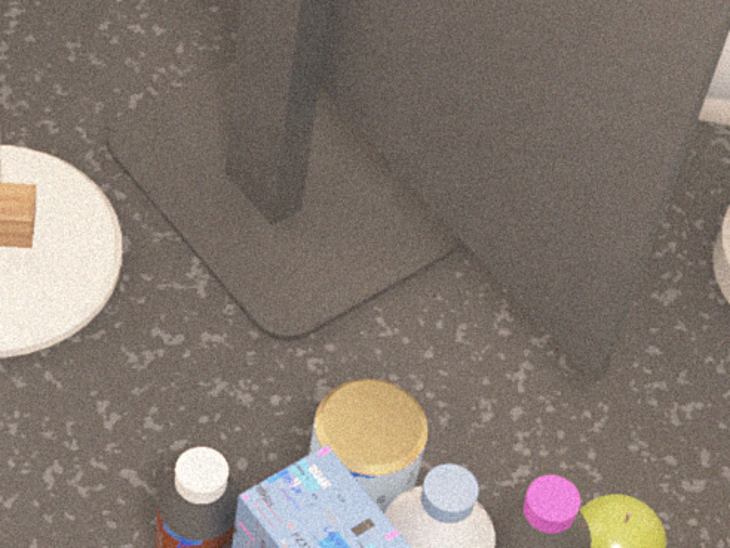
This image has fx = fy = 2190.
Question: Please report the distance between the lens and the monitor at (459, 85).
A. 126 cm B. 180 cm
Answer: A

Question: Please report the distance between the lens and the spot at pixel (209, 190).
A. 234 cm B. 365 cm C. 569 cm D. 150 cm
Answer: D

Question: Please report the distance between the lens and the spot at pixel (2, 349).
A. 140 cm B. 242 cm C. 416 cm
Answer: A

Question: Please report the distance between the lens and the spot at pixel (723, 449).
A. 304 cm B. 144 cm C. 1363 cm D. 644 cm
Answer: B

